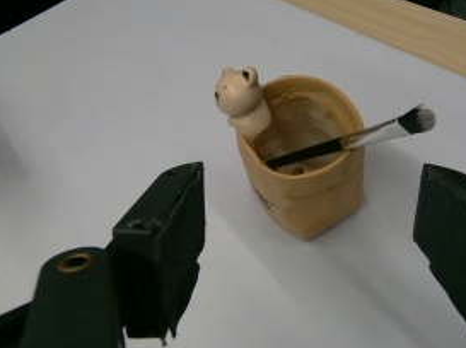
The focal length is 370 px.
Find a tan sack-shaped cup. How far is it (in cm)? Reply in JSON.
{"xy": [311, 191], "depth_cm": 19.3}
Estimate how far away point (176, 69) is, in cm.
38.0
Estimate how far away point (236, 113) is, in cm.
19.9
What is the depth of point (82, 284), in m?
0.06
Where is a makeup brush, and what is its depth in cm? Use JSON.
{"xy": [417, 121], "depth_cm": 13.9}
